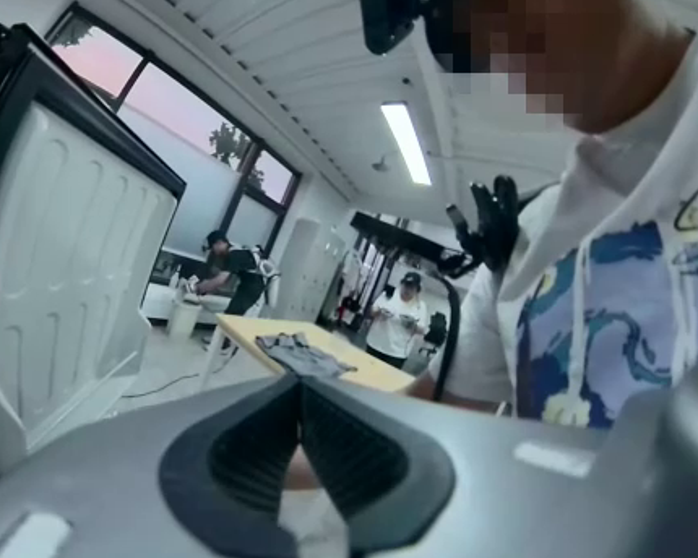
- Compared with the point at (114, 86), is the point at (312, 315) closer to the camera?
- No
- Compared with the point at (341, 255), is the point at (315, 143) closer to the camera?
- Yes
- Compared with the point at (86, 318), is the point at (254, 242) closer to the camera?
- No
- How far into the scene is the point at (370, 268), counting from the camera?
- About 3.89 m
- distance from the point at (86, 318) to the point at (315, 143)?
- About 3.02 m
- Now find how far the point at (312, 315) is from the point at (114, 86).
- About 3.43 m
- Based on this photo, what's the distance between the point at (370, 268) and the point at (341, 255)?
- About 0.58 m
